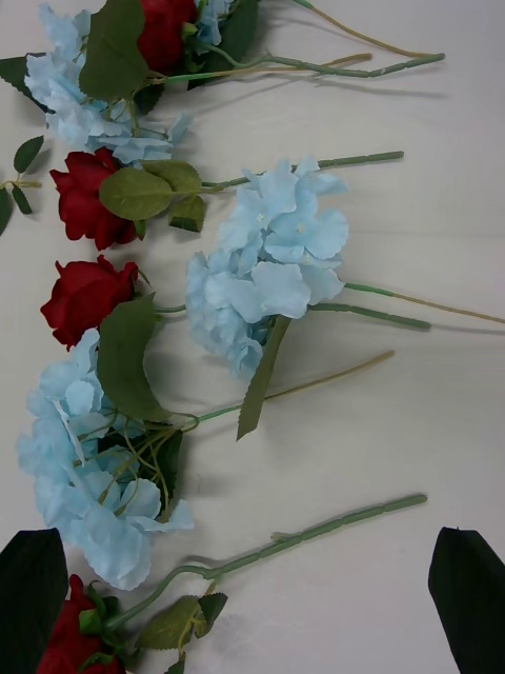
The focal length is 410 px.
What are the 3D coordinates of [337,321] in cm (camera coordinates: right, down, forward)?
(7.2, -1.3, 34.2)

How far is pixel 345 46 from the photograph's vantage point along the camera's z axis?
40.9cm

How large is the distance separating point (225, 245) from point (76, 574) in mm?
280

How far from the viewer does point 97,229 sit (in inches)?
13.54

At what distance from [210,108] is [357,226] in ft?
0.66

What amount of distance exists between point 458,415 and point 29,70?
463 mm

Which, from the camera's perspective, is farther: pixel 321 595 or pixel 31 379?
pixel 31 379

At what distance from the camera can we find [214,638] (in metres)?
0.30

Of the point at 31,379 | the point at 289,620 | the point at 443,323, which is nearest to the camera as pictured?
the point at 289,620

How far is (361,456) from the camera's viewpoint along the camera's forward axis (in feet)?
1.03

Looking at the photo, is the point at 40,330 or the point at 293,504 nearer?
the point at 293,504

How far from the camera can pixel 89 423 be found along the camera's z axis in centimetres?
27.6

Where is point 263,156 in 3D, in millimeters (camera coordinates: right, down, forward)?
(13, -173, 394)

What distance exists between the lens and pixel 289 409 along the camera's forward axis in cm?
33.1

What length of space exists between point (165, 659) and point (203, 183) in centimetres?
39.8

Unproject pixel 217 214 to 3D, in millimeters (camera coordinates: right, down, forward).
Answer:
(-31, -115, 387)

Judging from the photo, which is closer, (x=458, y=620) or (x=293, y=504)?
(x=458, y=620)

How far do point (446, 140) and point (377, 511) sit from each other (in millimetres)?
322

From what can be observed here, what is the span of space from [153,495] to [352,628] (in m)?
0.17

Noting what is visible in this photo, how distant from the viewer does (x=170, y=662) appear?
0.986ft

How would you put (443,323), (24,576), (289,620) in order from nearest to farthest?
1. (24,576)
2. (289,620)
3. (443,323)

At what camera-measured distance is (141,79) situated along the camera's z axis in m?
0.38

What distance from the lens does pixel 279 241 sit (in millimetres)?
251
